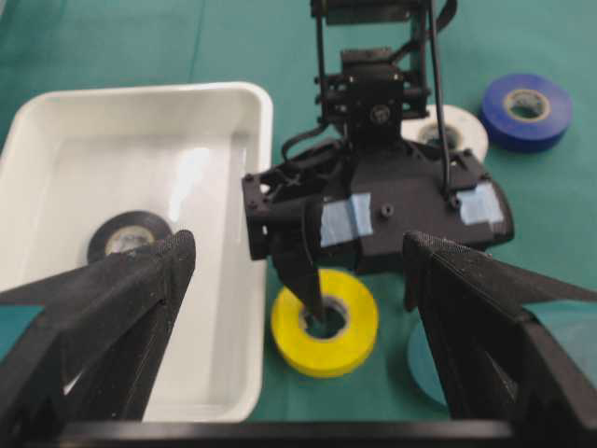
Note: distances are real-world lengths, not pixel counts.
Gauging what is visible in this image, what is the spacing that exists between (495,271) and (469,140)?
1.253 ft

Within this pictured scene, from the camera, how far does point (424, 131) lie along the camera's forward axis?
0.50 m

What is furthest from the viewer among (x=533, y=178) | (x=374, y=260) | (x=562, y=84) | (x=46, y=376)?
(x=562, y=84)

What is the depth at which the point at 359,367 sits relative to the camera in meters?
0.41

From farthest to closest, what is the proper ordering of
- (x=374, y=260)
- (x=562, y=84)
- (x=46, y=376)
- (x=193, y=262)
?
1. (x=562, y=84)
2. (x=374, y=260)
3. (x=193, y=262)
4. (x=46, y=376)

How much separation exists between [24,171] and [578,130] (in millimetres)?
475

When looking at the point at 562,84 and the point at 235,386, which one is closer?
the point at 235,386

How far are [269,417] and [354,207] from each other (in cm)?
18.4

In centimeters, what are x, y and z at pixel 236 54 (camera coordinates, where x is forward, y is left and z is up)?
(58.8, 5.4, 16.4)

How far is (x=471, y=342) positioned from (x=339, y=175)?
0.610 feet

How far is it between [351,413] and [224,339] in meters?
0.10

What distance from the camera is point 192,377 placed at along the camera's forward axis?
416mm

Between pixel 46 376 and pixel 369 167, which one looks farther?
pixel 369 167

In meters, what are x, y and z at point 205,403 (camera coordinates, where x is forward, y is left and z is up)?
(0.406, 0.059, -0.126)

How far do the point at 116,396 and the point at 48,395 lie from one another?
0.127 ft

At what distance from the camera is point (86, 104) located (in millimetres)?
520

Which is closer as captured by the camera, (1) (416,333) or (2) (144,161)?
(1) (416,333)

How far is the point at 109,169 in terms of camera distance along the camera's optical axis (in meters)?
0.52

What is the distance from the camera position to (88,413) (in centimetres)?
12.1

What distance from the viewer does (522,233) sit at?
1.498ft

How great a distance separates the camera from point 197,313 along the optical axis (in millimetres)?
441

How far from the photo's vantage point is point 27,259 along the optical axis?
48.0cm

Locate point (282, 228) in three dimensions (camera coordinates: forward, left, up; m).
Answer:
(0.313, 0.005, -0.004)
